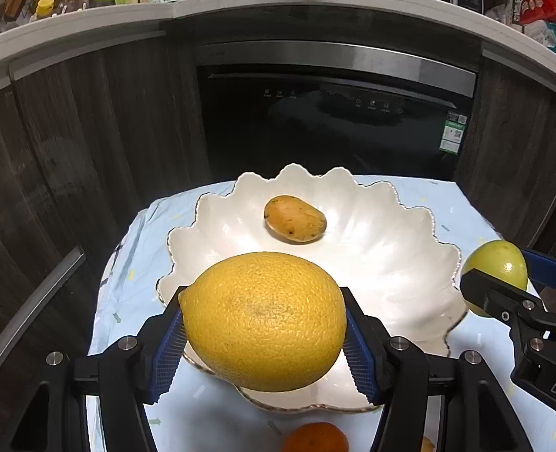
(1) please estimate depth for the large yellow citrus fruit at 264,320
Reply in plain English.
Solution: Approximately 71 millimeters.
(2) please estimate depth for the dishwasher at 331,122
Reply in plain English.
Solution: Approximately 506 millimeters.
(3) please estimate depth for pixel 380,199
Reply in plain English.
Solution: Approximately 308 millimeters.
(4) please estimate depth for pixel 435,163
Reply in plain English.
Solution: Approximately 473 millimeters.
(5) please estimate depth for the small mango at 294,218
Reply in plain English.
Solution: Approximately 299 millimeters.
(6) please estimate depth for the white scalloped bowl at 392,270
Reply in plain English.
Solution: Approximately 279 millimeters.
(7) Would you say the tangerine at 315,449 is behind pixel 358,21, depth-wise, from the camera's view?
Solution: nope
